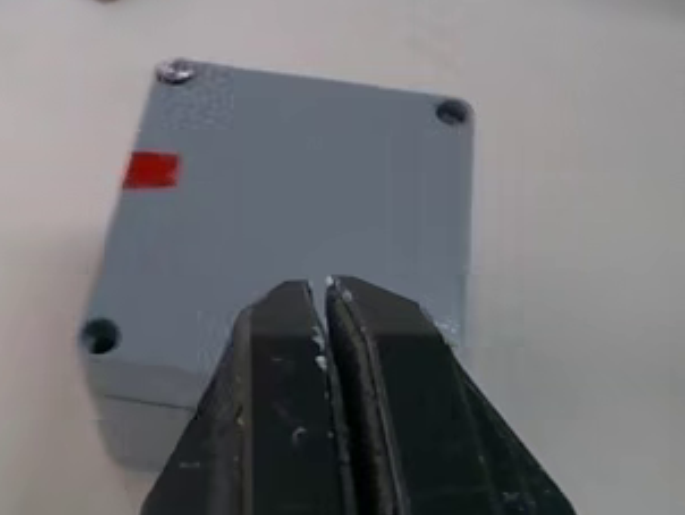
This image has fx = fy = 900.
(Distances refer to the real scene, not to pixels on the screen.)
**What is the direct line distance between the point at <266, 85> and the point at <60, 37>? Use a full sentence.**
The Euclidean distance from the point at <266, 85> to the point at <60, 37> measures 108mm.

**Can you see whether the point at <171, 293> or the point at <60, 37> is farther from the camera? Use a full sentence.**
Of the point at <171, 293> and the point at <60, 37>, the more remote from the camera is the point at <60, 37>.

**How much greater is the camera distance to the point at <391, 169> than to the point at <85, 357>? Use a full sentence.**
With the point at <85, 357> set to zero depth, the point at <391, 169> sits at 30mm.

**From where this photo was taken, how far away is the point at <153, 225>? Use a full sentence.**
The photo places the point at <153, 225> at a depth of 170mm.

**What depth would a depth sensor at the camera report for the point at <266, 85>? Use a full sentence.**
The point at <266, 85> has a depth from the camera of 194mm.

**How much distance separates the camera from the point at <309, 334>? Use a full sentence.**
The scene depth at the point at <309, 334> is 78mm.

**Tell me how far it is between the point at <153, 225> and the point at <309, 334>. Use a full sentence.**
The straight-line distance between the point at <153, 225> and the point at <309, 334> is 99mm.

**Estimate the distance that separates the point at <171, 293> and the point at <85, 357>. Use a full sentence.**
A string stretched from the point at <171, 293> to the point at <85, 357> would measure 20mm.

